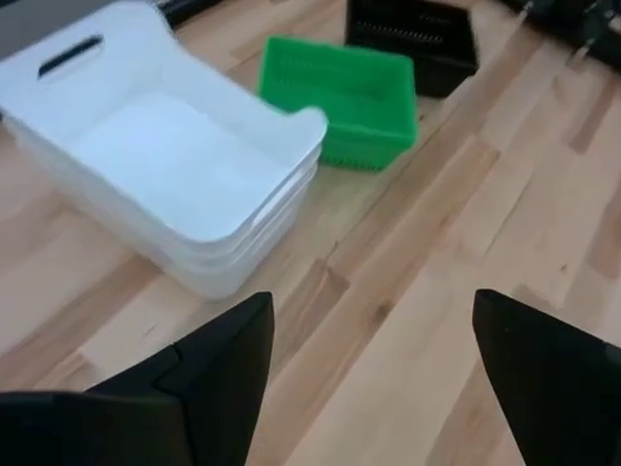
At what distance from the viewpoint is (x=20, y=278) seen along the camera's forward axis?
0.344 metres

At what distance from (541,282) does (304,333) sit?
24.8 cm

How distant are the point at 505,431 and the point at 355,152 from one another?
0.283 m

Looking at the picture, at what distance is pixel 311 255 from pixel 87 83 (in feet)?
0.751

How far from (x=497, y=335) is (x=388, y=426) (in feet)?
0.888

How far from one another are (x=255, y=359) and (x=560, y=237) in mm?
455

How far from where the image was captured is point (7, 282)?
0.341 m

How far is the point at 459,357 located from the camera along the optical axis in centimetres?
36.1

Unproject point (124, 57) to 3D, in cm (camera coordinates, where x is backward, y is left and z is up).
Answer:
(-35.0, 15.1, 14.3)

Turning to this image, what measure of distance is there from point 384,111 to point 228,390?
0.436 metres

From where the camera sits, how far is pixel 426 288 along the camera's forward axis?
390 millimetres

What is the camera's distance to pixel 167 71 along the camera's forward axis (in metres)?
0.374

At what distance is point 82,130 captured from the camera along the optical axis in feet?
1.164

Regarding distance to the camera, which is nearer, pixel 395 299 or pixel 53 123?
pixel 53 123

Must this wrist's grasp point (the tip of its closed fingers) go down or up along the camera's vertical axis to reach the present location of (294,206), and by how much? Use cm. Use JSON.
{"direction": "up", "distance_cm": 4.2}

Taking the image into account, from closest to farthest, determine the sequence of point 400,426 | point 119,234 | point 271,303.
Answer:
point 271,303
point 400,426
point 119,234

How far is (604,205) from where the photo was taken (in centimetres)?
47.5

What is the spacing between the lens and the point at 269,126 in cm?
34.8

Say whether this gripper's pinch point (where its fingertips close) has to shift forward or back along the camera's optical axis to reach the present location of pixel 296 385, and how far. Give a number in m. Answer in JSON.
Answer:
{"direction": "forward", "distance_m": 0.224}

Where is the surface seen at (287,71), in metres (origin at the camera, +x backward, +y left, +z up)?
(-0.453, 0.024, 0.173)

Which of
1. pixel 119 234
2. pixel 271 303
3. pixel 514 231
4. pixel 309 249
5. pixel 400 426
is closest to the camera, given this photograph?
pixel 271 303

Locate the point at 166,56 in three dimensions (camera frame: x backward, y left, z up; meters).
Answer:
(-0.360, 0.121, 0.149)

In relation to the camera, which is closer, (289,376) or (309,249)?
(289,376)

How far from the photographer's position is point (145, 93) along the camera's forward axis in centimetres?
38.2

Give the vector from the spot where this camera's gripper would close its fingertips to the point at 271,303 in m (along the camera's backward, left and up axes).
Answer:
(0.005, 0.026, 0.003)

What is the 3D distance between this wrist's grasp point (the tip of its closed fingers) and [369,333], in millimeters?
264

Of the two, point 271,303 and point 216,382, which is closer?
point 216,382
